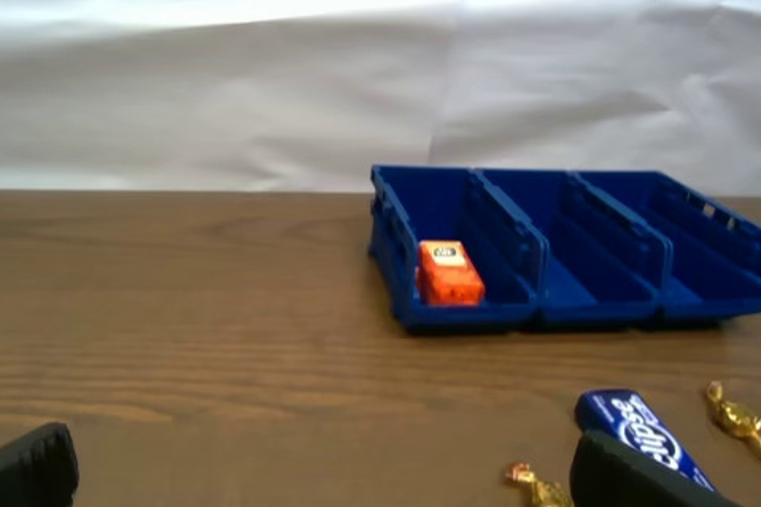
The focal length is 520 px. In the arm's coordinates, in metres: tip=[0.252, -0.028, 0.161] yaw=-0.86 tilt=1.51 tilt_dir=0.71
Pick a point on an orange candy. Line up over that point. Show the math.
Orange candy: pixel (448, 282)
Going straight down, the gripper lands: below the image
Offset right in the image ≈ 0.093 m
Offset up in the image ≈ 0.274 m
Image right, in the arm's axes = (cos(yaw), sin(yaw)) = (cos(-0.86), sin(-0.86)) = (0.652, -0.758)
Image up, in the arm's axes = (-sin(yaw), cos(yaw)) = (0.758, 0.652)
Move = offset right × image right + offset up × image up = 0.093 × (0.652, -0.758) + 0.274 × (0.758, 0.652) = (0.268, 0.108) m
New position = tip + move = (0.252, -0.028) + (0.268, 0.108) = (0.520, 0.080) m
Length of the move = √(0.268² + 0.108²) = 0.289 m
Lined up already (within 0.02 m)? 0.289 ≥ 0.02, so no
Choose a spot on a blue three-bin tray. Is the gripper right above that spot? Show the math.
Blue three-bin tray: pixel (604, 247)
Going straight down, the gripper lands: below the image
Offset right in the image ≈ 0.238 m
Offset up in the image ≈ 0.344 m
Image right, in the arm's axes = (cos(yaw), sin(yaw)) = (cos(-0.86), sin(-0.86)) = (0.652, -0.758)
Image up, in the arm's axes = (-sin(yaw), cos(yaw)) = (0.758, 0.652)
Move = offset right × image right + offset up × image up = 0.238 × (0.652, -0.758) + 0.344 × (0.758, 0.652) = (0.416, 0.044) m
New position = tip + move = (0.252, -0.028) + (0.416, 0.044) = (0.668, 0.016) m
Length of the move = √(0.416² + 0.044²) = 0.418 m
Lined up (within 0.02 m)? 0.418 ≥ 0.02, so no
